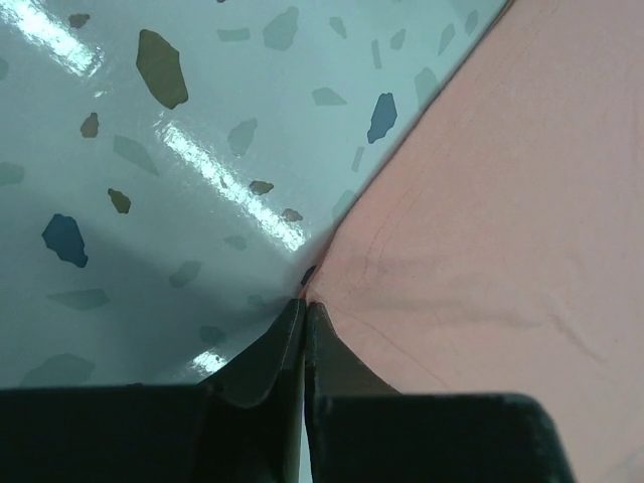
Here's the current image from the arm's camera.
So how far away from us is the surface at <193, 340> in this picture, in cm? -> 13.6cm
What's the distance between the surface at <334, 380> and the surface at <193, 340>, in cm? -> 7.7cm
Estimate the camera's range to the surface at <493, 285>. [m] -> 0.229m
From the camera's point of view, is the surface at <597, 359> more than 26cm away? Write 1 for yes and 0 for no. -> 1
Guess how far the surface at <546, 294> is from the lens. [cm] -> 26.9cm
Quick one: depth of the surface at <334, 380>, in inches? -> 3.0in
